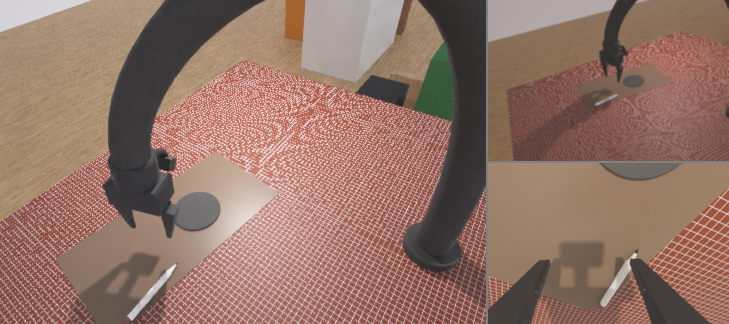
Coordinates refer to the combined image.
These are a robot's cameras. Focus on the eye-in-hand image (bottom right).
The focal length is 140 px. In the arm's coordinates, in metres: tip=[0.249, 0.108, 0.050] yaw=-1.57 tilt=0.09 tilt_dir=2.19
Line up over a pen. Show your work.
Pen: pixel (616, 282)
Spot straight below the gripper: (593, 229)
Gap right in the picture ≈ 0.032 m
Gap up in the picture ≈ -0.073 m
Picture right, in the arm's axes = (cos(yaw), sin(yaw)) = (cos(-1.57), sin(-1.57)) = (0.001, -1.000)
Picture up, in the arm's axes = (-sin(yaw), cos(yaw)) = (1.000, 0.001)
Move = gap right * picture right + gap up * picture up = 0.032 * (0.001, -1.000) + (-0.073) * (1.000, 0.001) = (-0.073, -0.032) m
New position = tip + move = (0.249, 0.108) + (-0.073, -0.032) = (0.176, 0.076) m
Distance to move = sqrt((-0.073)^2 + (-0.032)^2) = 0.080 m
Lined up before the move (within 0.02 m)? 0.080 >= 0.02, so no
